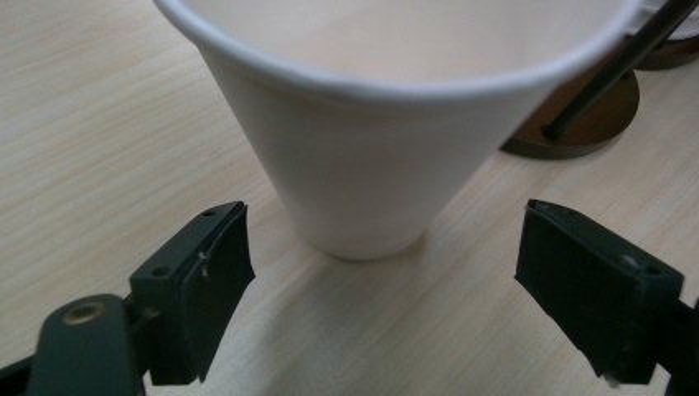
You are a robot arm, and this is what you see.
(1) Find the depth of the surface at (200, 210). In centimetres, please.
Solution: 15.3
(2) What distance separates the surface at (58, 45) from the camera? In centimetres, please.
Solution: 19.3
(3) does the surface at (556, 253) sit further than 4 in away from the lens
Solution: no
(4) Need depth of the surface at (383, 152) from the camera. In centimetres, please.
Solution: 6.0
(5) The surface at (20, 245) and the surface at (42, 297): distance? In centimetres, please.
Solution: 2.6
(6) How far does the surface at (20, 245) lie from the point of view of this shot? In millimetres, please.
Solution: 142
